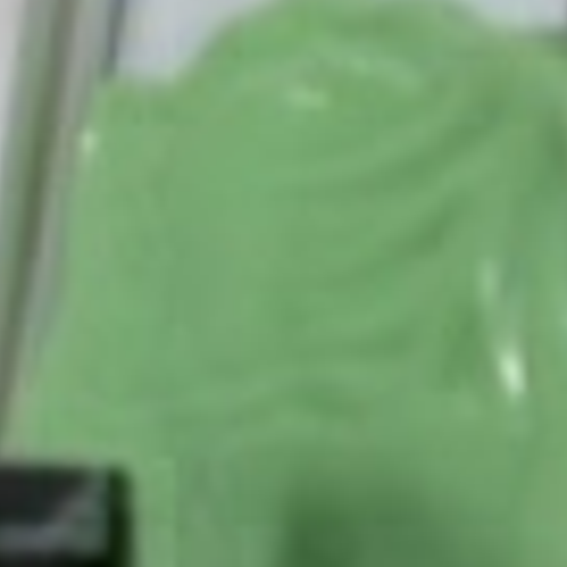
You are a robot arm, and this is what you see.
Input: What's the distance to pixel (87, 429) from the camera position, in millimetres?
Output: 91mm
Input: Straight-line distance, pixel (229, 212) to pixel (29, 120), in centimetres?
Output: 2.6cm
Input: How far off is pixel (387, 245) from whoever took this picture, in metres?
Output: 0.063m
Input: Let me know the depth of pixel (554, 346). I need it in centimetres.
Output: 5.3cm
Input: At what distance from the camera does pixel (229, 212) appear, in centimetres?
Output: 7.6cm
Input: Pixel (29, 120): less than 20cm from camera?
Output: yes
